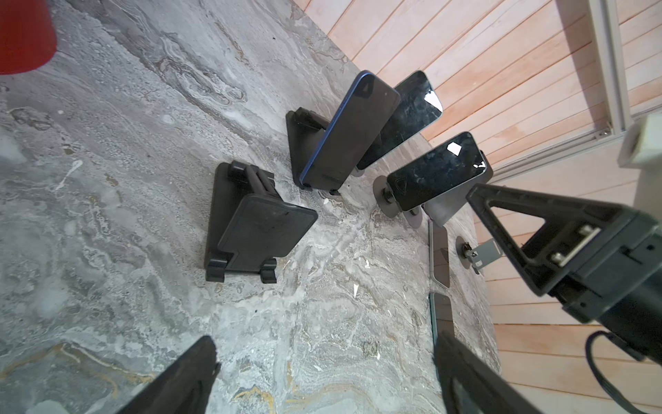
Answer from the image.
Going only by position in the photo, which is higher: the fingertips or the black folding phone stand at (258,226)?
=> the black folding phone stand at (258,226)
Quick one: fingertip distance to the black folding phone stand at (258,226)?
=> 12 centimetres
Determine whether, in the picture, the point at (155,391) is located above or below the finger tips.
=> below
